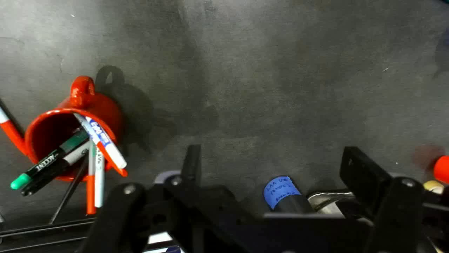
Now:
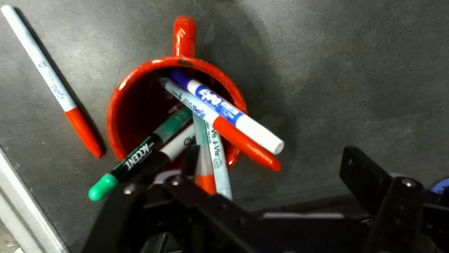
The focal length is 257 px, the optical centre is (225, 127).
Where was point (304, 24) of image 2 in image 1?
[175, 77]
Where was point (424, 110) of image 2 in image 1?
[259, 134]
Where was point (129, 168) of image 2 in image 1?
[38, 170]
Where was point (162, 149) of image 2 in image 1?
[64, 157]
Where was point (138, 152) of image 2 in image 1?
[46, 160]
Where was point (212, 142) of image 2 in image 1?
[97, 154]
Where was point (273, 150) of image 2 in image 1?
[119, 166]
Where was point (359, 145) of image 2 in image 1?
[218, 154]
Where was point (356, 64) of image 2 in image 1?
[212, 103]
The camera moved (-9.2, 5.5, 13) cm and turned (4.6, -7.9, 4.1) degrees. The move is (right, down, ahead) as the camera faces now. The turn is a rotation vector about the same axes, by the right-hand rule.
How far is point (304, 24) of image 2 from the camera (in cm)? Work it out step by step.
Same point in image 1: (175, 77)
Lens distortion: small
Corrected for the turn = (175, 77) rotated by (-4.6, 7.9, -4.1) degrees = (209, 101)
Shift in x = 209 - 304 = -95 px
Pixels from centre = 209 - 225 = -16 px
Depth = (focal length · move right - pixels from centre · move ahead) / shift = (257 · (-9.2) - (-16) · 13) / (-95) = (-2364.4 - (-208)) / (-95) = -2156.4 / (-95) = 22.7 cm
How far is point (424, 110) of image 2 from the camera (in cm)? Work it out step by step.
Same point in image 1: (259, 134)
Lens distortion: small
Corrected for the turn = (259, 134) rotated by (-4.6, 7.9, -4.1) degrees = (297, 151)
Shift in x = 297 - 424 = -127 px
Pixels from centre = 297 - 225 = 72 px
Depth = (focal length · move right - pixels from centre · move ahead) / shift = (257 · (-9.2) - 72 · 13) / (-127) = (-2364.4 - 936) / (-127) = -3300.4 / (-127) = 26.0 cm
